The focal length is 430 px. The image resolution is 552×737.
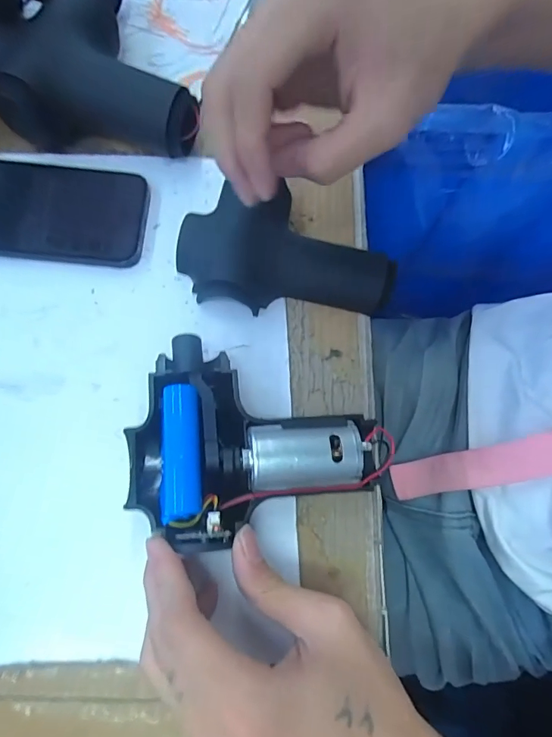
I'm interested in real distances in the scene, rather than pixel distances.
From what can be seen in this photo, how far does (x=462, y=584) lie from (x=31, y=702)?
31.9 cm

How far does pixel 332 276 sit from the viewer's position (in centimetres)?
29.1

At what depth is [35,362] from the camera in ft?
0.852

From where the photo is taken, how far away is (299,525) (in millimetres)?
244

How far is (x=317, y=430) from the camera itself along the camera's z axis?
0.229m

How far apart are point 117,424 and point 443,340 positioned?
31.2 cm

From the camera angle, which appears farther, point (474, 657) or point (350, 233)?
point (474, 657)

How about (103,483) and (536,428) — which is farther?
(536,428)

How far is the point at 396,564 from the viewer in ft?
1.265

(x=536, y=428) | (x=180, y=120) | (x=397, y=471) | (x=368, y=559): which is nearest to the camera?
(x=368, y=559)

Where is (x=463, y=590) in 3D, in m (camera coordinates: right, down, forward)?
(0.155, 0.186, 0.352)

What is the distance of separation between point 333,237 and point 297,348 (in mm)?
94

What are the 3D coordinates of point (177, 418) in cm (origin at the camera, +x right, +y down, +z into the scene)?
(-5.2, 2.7, 21.9)

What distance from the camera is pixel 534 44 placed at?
258mm

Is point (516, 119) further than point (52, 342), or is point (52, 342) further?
point (516, 119)

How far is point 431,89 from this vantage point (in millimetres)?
214

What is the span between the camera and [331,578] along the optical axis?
0.233 m

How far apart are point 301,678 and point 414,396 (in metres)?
0.276

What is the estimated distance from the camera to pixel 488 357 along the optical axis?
1.332ft

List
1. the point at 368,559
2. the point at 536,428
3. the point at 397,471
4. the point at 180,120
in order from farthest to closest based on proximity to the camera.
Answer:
the point at 397,471
the point at 536,428
the point at 180,120
the point at 368,559

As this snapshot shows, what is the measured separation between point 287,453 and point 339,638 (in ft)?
0.288

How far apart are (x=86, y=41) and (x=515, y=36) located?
0.257m

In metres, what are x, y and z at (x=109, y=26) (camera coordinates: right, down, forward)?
(-0.117, -0.236, 0.314)
